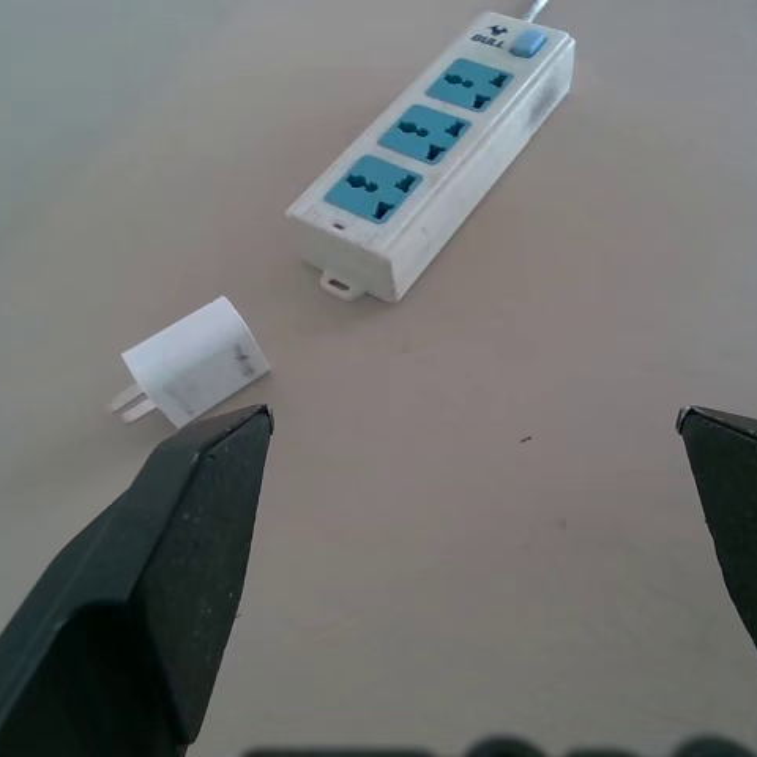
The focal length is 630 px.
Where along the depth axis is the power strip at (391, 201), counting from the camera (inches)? I'd say 10.6 inches.
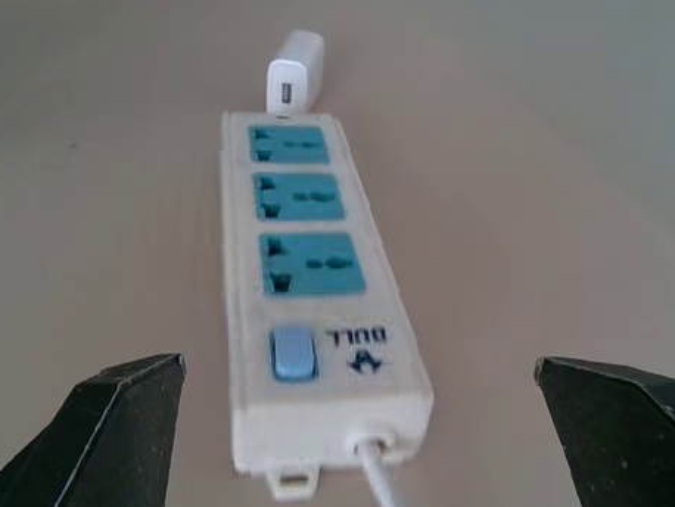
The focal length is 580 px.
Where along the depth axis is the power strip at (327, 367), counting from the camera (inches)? I'd say 6.7 inches.
